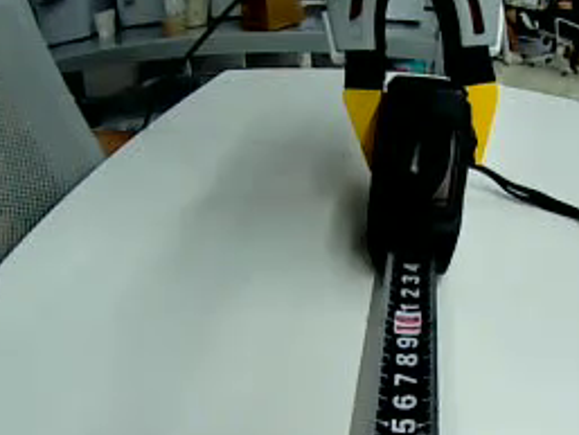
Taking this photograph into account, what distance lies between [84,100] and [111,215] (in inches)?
64.80

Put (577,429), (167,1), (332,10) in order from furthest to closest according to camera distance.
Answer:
(167,1) > (332,10) > (577,429)

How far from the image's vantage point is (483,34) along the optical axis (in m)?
0.247

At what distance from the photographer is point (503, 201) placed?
0.298m

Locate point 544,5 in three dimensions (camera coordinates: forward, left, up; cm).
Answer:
(410.7, -239.0, 236.3)

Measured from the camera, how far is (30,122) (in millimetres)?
347

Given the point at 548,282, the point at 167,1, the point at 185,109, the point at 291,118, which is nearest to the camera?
the point at 548,282

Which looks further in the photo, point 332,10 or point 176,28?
point 176,28

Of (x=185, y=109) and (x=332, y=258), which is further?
(x=185, y=109)

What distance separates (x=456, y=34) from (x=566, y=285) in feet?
0.510

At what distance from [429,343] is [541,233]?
14.5 centimetres

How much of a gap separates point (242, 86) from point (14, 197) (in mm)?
293

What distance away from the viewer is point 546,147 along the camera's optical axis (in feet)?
1.259

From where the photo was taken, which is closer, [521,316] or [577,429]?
[577,429]

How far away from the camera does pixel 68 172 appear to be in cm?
37.5

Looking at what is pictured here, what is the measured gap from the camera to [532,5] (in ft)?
12.920

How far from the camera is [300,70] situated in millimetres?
594

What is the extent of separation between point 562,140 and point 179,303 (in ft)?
1.228

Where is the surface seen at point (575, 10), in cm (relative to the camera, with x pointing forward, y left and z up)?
(397.1, -269.0, 234.5)

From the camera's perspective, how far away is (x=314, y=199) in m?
0.305

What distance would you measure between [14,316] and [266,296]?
0.479 ft

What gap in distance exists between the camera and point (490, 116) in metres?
0.250

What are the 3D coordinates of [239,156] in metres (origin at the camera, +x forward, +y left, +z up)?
(0.371, 0.039, 0.048)
